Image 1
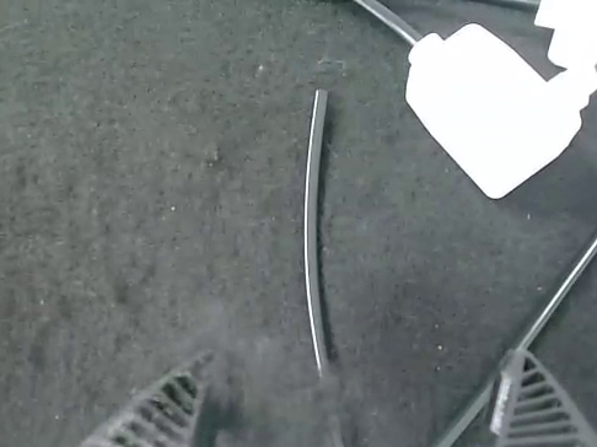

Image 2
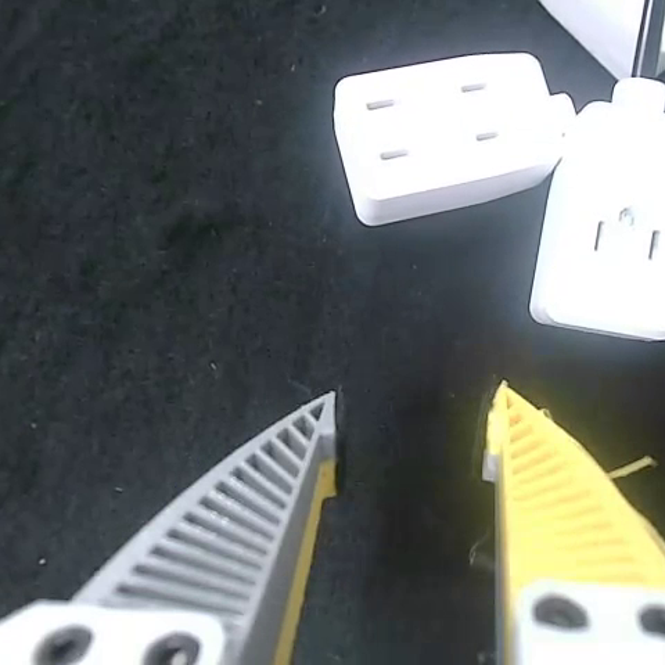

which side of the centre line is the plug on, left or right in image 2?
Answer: Right
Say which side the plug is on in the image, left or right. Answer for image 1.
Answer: Right
